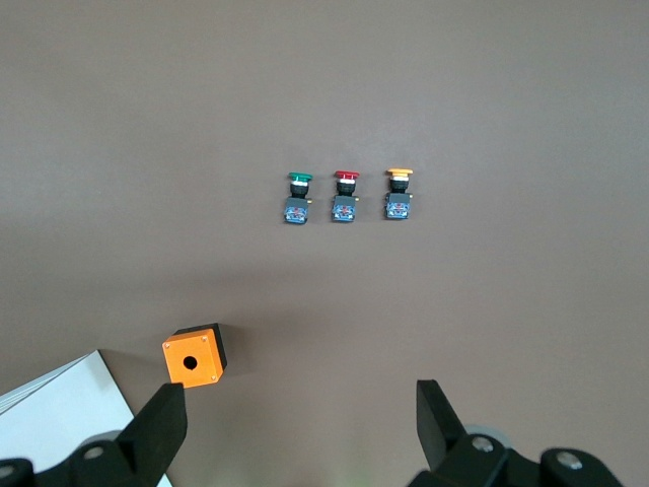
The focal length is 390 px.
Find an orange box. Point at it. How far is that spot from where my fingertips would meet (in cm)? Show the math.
Where the fingertips would meet: at (300, 388), depth ≈ 16.4 cm
Orange box: at (195, 352), depth ≈ 60.3 cm
Ahead = object depth − fingertip depth = 60.3 − 16.4 = 43.9 cm
Right of the fingertips ≈ -19.2 cm
Down from the fingertips ≈ 10.6 cm
Distance = √(ahead² + right² + down²) = √(43.9² + (-19.2)² + 10.6²) = 49.1 cm
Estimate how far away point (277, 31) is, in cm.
60.7
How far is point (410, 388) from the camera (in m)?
0.678
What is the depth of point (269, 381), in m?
0.675
